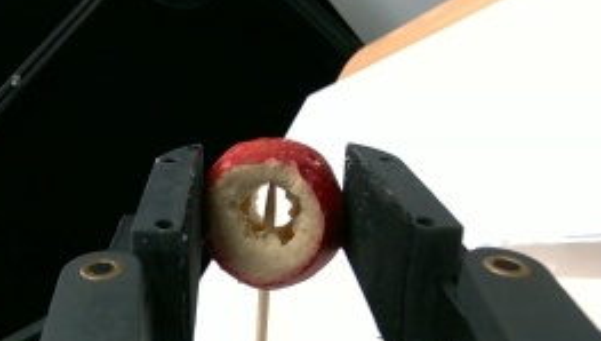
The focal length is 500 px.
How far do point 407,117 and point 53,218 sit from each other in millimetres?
1113

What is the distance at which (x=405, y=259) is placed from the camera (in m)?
0.078

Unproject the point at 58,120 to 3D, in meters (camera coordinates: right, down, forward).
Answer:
(-0.649, -0.134, 1.253)

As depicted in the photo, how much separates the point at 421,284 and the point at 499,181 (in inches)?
8.86

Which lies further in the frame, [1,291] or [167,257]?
[1,291]

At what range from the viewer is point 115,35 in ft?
4.454

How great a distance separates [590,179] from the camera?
0.792 ft

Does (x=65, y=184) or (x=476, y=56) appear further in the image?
(x=65, y=184)

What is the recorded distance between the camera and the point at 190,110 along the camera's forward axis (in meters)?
1.468

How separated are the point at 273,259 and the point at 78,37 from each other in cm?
140.3

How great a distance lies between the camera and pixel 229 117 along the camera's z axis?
5.032 ft

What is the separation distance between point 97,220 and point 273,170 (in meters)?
1.326

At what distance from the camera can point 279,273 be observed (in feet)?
0.315

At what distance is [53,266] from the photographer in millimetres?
1225

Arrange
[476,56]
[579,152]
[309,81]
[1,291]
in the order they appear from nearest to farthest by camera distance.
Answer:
[579,152] → [476,56] → [1,291] → [309,81]

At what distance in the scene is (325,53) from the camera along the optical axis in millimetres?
1575

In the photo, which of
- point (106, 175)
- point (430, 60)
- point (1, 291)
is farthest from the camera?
point (106, 175)

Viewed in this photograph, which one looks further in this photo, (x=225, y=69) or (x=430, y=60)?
(x=225, y=69)

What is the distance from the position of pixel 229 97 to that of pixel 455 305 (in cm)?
150.9

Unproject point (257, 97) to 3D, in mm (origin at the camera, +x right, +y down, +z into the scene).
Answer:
(-143, -236, 1590)

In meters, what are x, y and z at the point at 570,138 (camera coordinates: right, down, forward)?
(0.133, -0.016, 0.267)

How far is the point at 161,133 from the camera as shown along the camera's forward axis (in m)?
1.412

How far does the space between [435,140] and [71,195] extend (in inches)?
45.13
